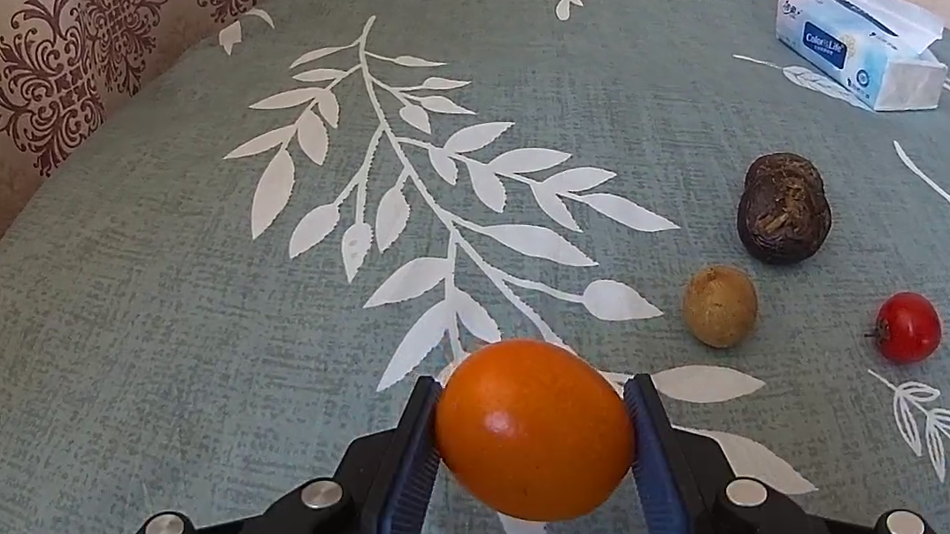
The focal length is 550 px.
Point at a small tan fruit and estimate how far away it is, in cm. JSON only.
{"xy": [721, 305], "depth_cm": 17.3}
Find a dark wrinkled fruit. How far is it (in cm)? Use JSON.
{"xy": [785, 209], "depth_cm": 20.1}
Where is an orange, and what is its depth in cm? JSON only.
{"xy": [534, 429], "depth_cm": 9.7}
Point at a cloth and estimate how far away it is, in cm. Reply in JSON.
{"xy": [849, 434], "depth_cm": 15.9}
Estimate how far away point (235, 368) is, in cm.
16.1
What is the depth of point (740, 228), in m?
0.216
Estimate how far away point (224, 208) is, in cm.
21.0
